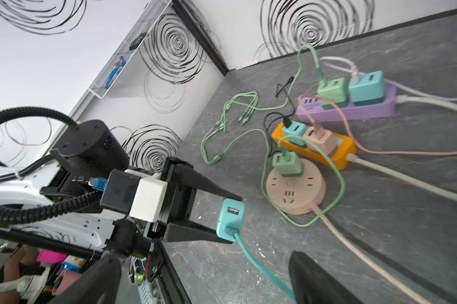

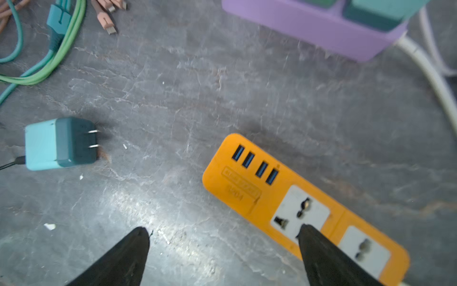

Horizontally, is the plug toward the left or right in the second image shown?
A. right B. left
B.
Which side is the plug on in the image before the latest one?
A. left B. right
B.
